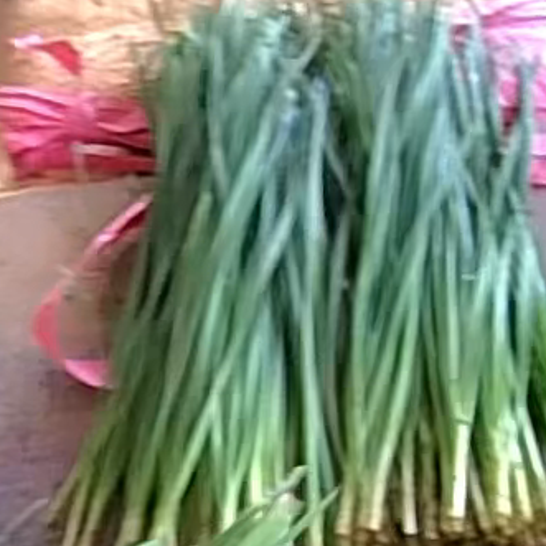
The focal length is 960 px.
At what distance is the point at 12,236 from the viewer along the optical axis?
599 mm

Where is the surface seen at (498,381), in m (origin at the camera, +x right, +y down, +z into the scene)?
(0.103, 0.049, 0.429)

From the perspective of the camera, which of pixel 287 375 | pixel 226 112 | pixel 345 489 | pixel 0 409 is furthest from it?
pixel 226 112

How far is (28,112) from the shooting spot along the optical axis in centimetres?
65.2

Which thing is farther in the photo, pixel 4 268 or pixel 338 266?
pixel 4 268

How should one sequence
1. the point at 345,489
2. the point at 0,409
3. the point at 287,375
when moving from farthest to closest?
the point at 0,409 → the point at 287,375 → the point at 345,489

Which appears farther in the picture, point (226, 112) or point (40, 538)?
point (226, 112)

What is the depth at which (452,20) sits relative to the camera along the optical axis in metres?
0.655

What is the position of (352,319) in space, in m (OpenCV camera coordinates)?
(0.039, 0.023, 0.472)

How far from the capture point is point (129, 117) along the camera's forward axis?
0.657 m

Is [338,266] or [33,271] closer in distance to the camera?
[338,266]

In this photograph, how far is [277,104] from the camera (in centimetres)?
58.3

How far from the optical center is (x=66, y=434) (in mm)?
504

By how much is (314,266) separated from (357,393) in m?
0.082

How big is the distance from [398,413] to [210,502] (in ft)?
0.305

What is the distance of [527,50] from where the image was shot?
64.7cm

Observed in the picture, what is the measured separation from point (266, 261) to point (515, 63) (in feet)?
0.839

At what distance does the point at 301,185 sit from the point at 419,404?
0.152 metres

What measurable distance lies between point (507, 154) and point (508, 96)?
0.245 ft

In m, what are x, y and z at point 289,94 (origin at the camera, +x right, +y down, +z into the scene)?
(0.011, -0.105, 0.587)

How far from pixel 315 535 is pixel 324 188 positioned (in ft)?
0.694

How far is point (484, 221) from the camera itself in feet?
1.664

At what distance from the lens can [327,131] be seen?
1.819 feet
